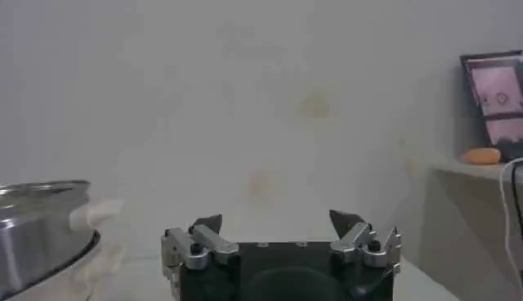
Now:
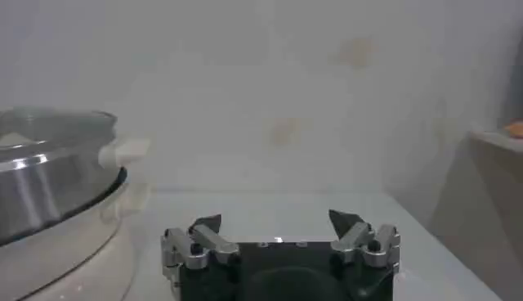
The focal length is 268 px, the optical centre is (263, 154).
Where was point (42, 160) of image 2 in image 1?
[8, 225]
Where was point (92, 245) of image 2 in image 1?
out of view
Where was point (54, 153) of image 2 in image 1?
[22, 217]
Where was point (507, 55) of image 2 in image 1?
[444, 95]
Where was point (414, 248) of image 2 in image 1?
[401, 283]
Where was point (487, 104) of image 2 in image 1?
[440, 138]
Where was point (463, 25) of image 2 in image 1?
[403, 74]
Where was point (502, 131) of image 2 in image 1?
[459, 160]
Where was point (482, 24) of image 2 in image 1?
[418, 73]
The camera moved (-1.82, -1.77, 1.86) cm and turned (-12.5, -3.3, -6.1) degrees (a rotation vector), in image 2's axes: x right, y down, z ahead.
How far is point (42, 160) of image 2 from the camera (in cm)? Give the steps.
In image 1: (8, 225)
Lens distortion: small
Without the rotation = (8, 225) rotated by (12.5, 3.3, 6.1) degrees = (38, 139)
Disparity in y = 139 − 160 = -21 px
Pixels from centre = 139 − 154 = -15 px
Depth = (focal length × move down − pixels from centre × move ahead) ÷ disparity = (268 × (-1.77) − (-15) × 1.86) ÷ (-21) = (-474.36 − (-27.9)) ÷ (-21) = -446.46 ÷ (-21) = 21.3 cm
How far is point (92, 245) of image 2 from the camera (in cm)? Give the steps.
In image 1: out of view, so can't triangulate
Depth by eye ≈ 27.7 cm
